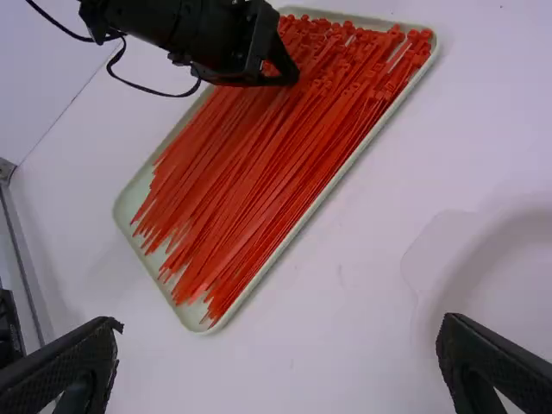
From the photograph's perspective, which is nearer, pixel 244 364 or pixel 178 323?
pixel 244 364

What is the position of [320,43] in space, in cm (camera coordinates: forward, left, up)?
(39.7, -5.1, 19.8)

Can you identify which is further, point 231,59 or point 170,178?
point 170,178

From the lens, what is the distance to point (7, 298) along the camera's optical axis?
420mm

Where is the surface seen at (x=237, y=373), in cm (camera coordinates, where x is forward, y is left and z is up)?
(28.6, 3.4, -13.8)

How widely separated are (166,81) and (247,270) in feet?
1.26

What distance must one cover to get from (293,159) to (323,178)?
4.4 cm

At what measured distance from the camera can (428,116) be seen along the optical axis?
0.30m

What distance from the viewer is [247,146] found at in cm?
38.2

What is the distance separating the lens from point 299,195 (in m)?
0.32

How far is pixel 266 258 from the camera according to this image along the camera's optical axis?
0.31 meters

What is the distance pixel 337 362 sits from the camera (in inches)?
9.93

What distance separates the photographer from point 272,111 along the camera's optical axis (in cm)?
38.6

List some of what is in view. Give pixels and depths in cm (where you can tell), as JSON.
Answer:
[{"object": "ties", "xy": [258, 172]}, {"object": "table", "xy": [387, 260], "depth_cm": 26.6}]

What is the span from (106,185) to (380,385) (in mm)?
455

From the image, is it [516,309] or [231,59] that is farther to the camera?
[231,59]

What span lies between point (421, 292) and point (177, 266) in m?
0.25

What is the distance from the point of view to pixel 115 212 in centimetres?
44.8
